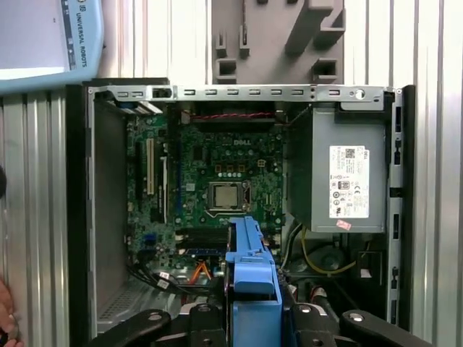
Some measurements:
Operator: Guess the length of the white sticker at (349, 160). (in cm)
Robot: approx. 7.7 centimeters
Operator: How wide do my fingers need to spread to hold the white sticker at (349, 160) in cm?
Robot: approx. 4.2 centimeters
